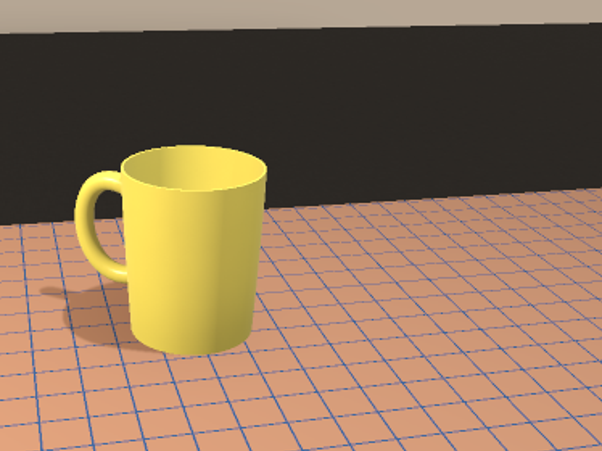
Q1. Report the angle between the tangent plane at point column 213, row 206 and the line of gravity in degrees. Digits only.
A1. 2

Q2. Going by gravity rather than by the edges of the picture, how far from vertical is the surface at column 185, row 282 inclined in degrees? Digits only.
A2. 3

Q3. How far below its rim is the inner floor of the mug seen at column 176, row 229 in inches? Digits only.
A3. 3.3

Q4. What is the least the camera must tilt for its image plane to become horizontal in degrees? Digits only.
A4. 69

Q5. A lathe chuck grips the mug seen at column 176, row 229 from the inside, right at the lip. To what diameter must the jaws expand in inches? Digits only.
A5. 2.7

